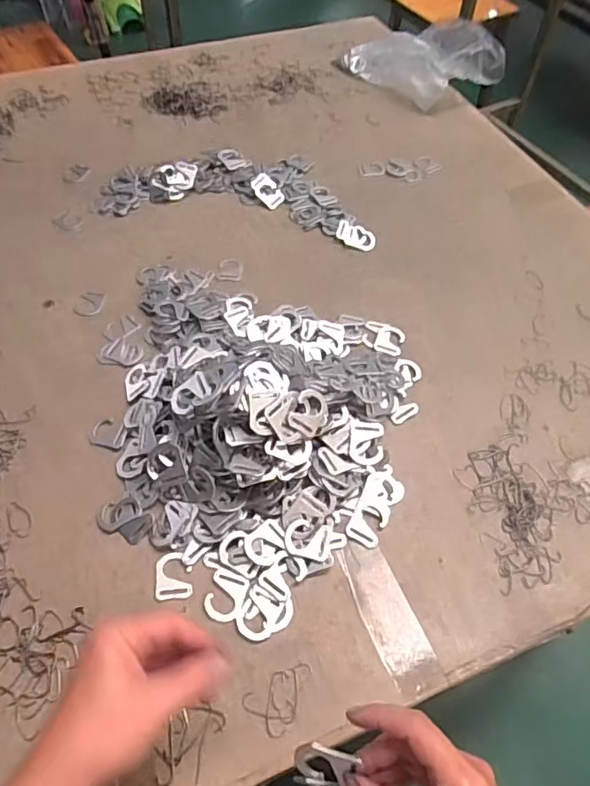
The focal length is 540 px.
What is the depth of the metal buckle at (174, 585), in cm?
52.3
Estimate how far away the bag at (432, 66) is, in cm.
103.0
